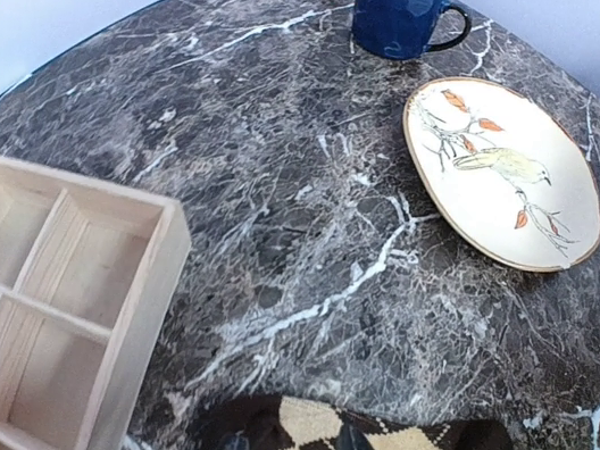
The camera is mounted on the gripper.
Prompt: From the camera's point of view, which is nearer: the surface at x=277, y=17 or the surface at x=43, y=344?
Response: the surface at x=43, y=344

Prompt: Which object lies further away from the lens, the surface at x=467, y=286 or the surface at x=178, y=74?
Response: the surface at x=178, y=74

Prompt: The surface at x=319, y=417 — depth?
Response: 7.8 inches

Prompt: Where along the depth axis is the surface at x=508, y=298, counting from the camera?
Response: 10.0 inches

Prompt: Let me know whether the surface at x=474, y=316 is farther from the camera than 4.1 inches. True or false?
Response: true

